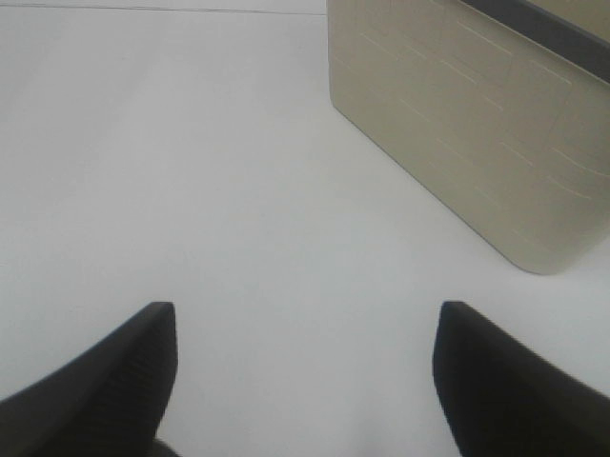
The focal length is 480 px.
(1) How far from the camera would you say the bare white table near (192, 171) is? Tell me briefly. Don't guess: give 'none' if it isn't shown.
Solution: The bare white table near (192, 171) sits about 49 cm away.
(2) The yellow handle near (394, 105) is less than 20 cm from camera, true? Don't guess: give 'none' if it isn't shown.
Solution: none
